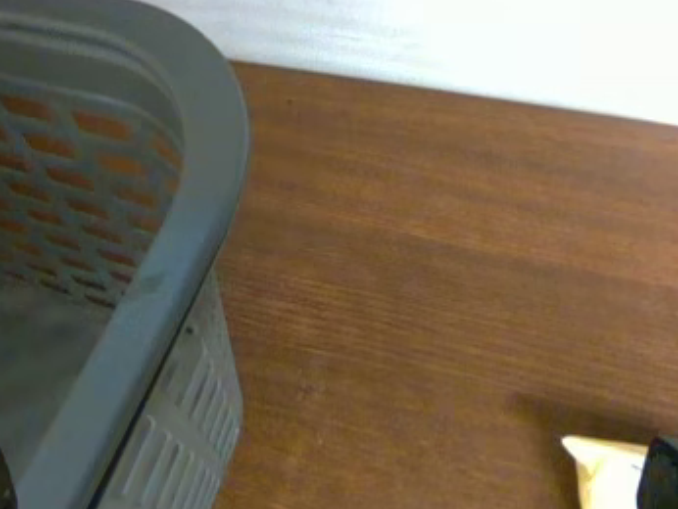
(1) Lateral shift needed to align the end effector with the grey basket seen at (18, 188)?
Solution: About 6.2 in to the left, I think.
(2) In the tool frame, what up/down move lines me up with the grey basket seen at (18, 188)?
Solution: The gripper should go 1.5 in down.
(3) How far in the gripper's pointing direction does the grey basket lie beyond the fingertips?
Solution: About 9.0 in, forward only.
